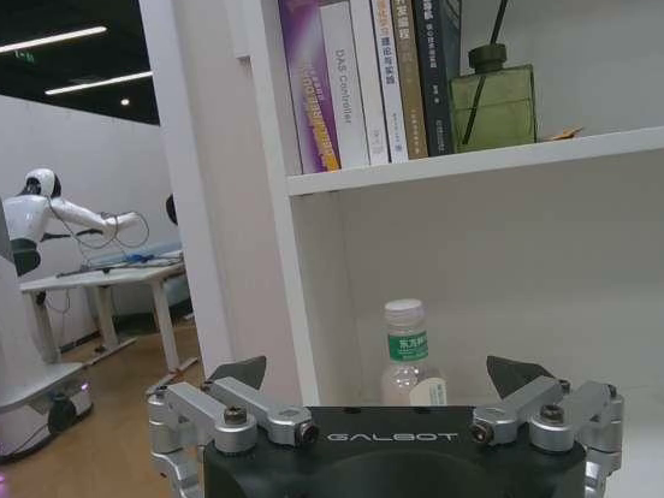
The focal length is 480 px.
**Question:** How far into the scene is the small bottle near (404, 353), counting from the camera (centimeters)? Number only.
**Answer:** 48

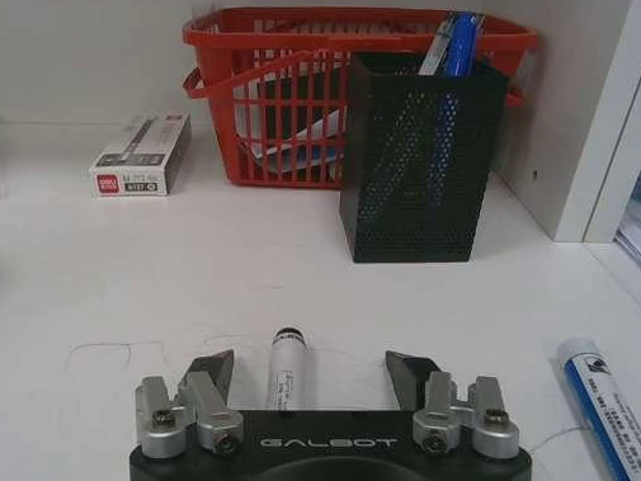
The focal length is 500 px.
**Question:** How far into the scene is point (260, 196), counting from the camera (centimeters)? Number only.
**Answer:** 38

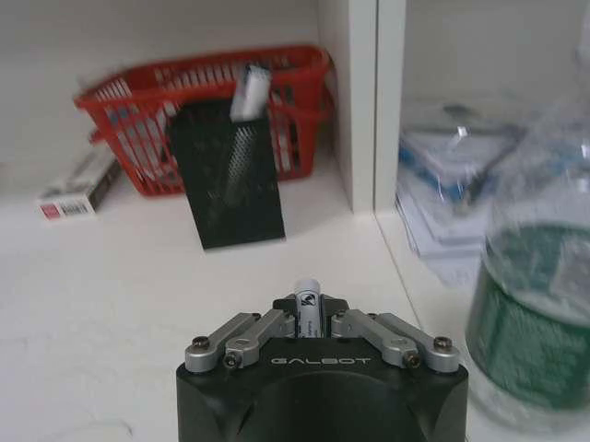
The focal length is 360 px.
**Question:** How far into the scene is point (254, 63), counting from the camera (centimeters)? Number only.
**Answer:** 46

